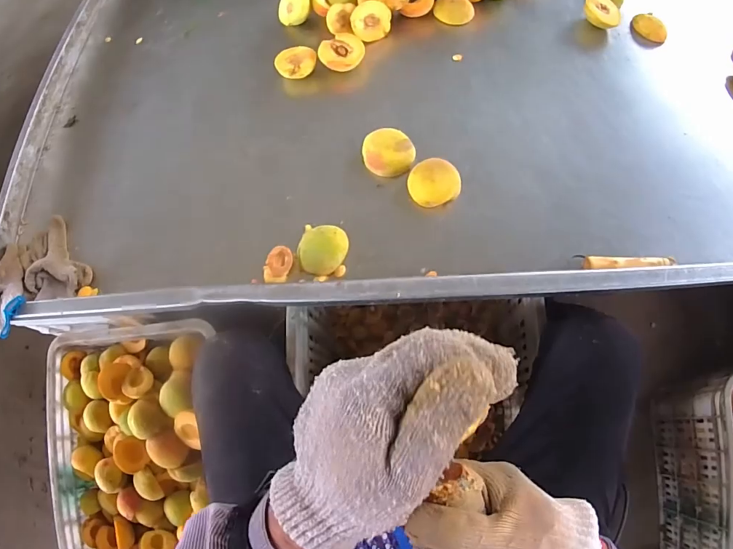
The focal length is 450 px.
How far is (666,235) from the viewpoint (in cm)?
48.2

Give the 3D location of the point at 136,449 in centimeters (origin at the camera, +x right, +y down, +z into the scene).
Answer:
(-34.4, 26.3, 57.1)

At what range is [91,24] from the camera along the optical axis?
748 millimetres

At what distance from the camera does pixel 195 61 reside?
0.65m

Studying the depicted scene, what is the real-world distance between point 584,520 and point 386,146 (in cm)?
43.6

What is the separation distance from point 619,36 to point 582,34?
75 mm

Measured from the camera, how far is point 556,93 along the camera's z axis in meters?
0.56

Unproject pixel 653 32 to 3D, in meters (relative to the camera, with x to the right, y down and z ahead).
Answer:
(0.501, -0.419, 0.568)

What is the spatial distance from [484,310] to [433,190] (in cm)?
43.1

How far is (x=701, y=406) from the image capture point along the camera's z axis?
0.61 meters

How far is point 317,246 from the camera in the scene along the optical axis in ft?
1.65

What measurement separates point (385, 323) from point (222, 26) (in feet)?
2.08

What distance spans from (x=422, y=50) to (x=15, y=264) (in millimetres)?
713

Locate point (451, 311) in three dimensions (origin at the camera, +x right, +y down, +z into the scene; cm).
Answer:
(16.7, 7.2, 86.8)

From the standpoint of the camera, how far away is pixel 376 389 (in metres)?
0.18

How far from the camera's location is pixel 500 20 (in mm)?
618

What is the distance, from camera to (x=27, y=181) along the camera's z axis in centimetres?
60.8
